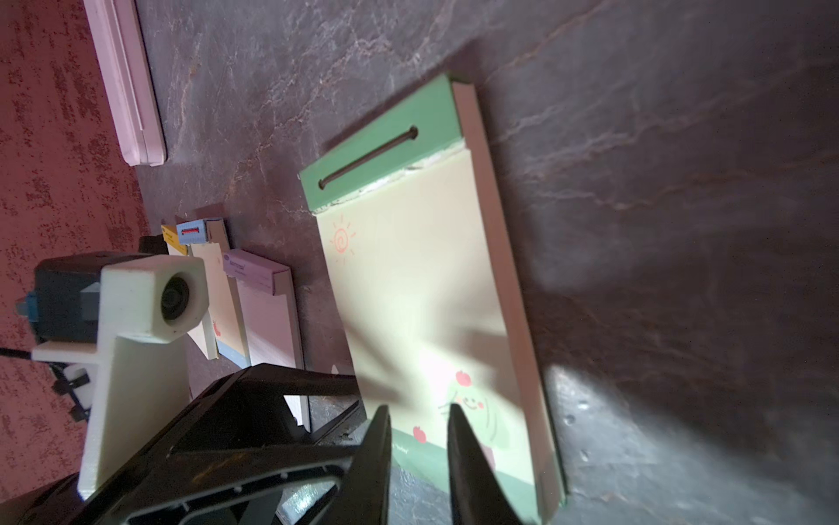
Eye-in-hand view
### First claim: the green strip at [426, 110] is nearer the camera than the orange sun doodle. Second claim: the orange sun doodle is nearer the camera than the green strip. Which is true, the first claim or the second claim?
the first claim

### If a depth map placed the green strip at the distance where the orange sun doodle really is, would the mapped distance for the green strip be too low or too high?
too high

### Picture a shutter sliding down over the image from the top. Which gets covered first: the green strip or the orange sun doodle?
the green strip

